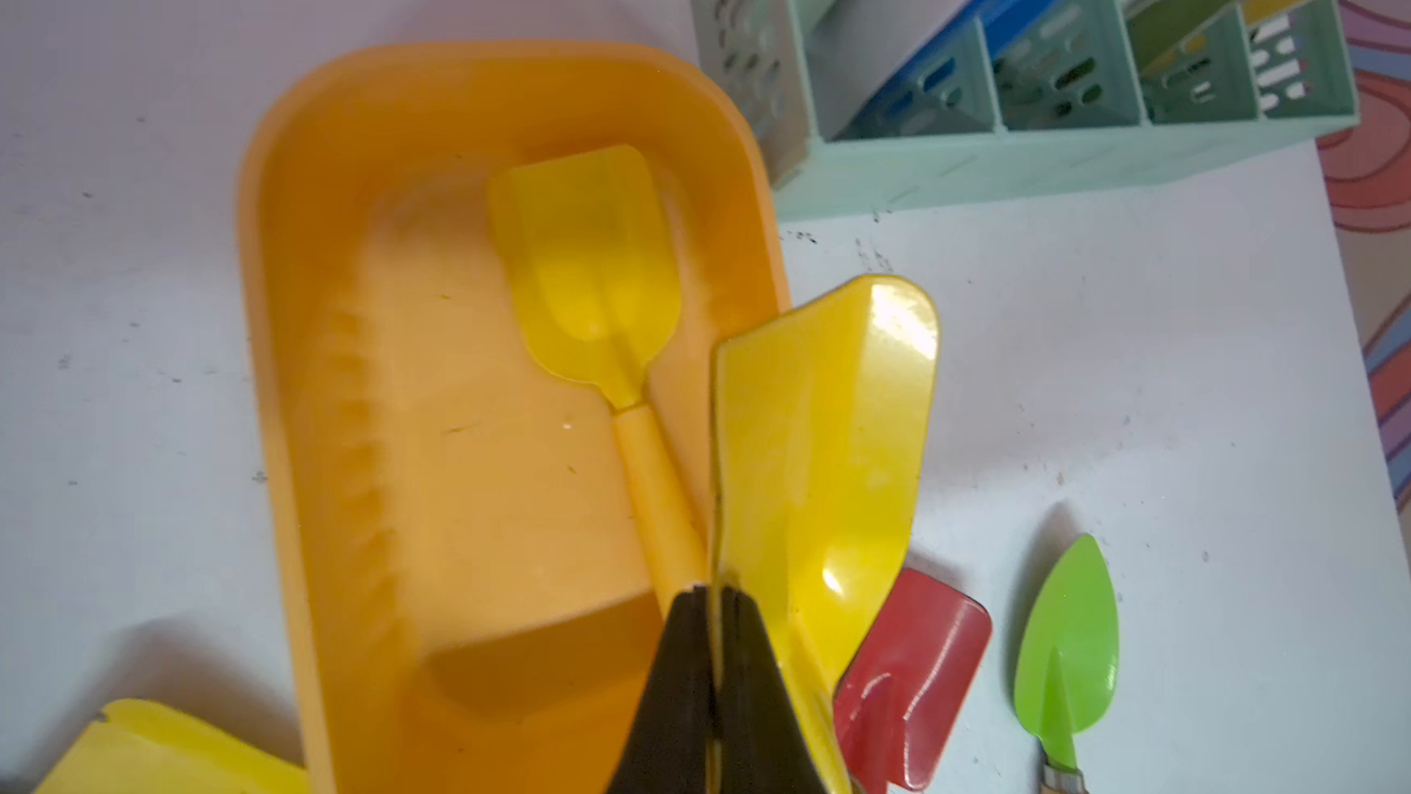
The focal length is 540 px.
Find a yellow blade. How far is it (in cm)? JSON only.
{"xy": [578, 219], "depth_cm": 21.3}
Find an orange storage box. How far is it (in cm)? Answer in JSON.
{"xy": [470, 604], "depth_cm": 21.4}
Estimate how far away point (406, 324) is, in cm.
21.7
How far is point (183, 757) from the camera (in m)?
0.178
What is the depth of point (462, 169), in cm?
22.7
